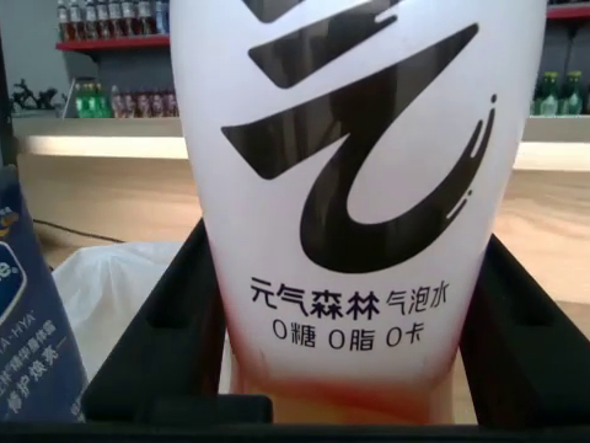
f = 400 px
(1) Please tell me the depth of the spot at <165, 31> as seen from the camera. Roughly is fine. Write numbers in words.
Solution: One hundred seventy-one centimetres.
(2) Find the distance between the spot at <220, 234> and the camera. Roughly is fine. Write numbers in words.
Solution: Eight centimetres.
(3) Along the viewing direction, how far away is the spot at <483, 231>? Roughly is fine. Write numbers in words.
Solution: Seven centimetres.
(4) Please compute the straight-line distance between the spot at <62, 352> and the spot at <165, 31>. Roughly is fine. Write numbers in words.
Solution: One hundred eighty-three centimetres.
